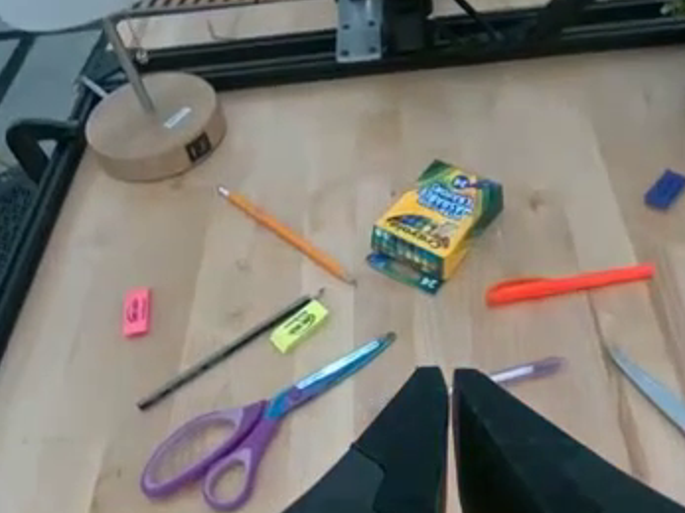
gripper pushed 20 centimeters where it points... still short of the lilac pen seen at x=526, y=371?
Yep.

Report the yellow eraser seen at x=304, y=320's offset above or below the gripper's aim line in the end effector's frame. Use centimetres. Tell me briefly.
Move the gripper 14.6 centimeters down.

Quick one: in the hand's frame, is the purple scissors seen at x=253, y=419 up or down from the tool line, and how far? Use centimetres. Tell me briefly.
Offset is 19.3 centimeters down.

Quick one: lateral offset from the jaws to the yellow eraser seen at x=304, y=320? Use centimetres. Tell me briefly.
That's 8.1 centimeters left.

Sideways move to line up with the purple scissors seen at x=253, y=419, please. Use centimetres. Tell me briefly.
11.1 centimeters left, approximately.

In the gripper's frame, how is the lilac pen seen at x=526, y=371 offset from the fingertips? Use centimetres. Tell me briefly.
Shift 8.7 centimeters right, 16.2 centimeters down and 32.3 centimeters forward.

